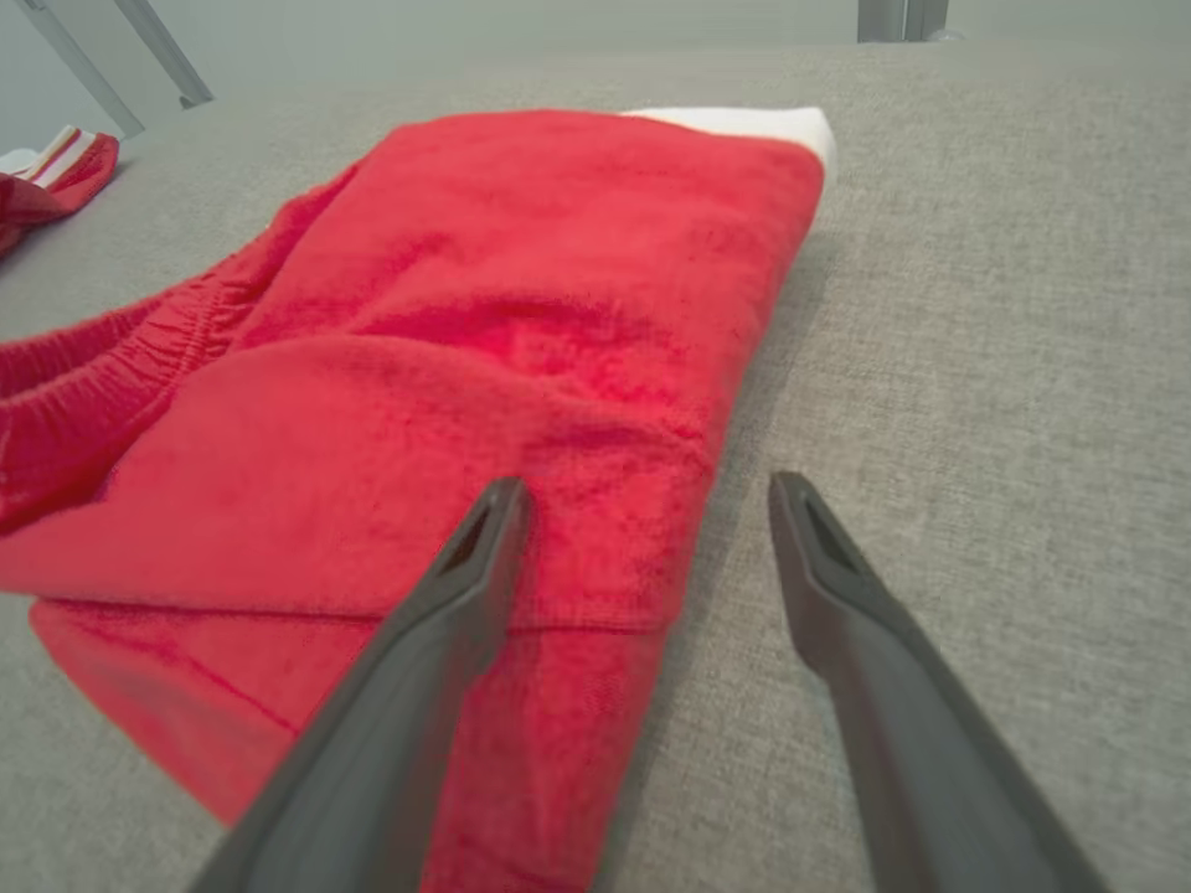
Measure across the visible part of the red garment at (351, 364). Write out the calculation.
Actual size ≈ 15.1 cm
Edges: (205, 803), (433, 121)
Size in pixels = √((433 − 205)² + (803 − 121)²) = 719 px
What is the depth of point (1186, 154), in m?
0.166
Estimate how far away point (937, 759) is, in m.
0.062
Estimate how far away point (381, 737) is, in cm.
6.4
